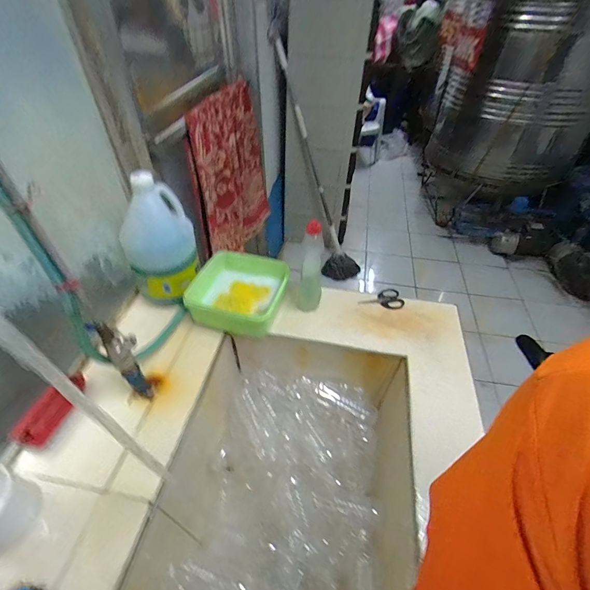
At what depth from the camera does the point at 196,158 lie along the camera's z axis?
101.7cm

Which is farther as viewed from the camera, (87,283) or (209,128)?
(209,128)

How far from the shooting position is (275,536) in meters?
0.68

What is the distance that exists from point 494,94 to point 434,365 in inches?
92.16

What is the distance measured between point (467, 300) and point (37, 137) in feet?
7.53

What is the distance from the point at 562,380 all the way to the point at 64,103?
762 mm

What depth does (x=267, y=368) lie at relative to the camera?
0.86 meters

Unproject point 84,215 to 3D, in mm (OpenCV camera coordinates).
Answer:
(-405, -153, 647)

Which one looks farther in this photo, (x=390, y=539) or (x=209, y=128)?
(x=209, y=128)

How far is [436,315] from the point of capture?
0.80 m

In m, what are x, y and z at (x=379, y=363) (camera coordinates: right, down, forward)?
(0.187, 0.150, 0.740)

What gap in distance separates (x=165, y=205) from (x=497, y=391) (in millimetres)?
1779

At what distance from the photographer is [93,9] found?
0.58 m

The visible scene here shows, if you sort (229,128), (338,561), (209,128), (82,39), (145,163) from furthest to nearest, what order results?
(229,128) → (209,128) → (145,163) → (338,561) → (82,39)

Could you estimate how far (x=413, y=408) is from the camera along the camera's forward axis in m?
0.64

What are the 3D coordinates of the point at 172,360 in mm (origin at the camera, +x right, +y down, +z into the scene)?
(-255, 135, 699)

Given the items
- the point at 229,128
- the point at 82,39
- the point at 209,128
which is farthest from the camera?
the point at 229,128

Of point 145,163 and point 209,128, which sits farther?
point 209,128

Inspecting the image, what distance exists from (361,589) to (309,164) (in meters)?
2.10

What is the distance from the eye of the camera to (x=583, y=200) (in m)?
2.18

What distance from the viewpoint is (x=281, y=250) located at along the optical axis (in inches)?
95.62

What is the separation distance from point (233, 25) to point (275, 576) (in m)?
1.78

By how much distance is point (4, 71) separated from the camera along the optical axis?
0.48 meters
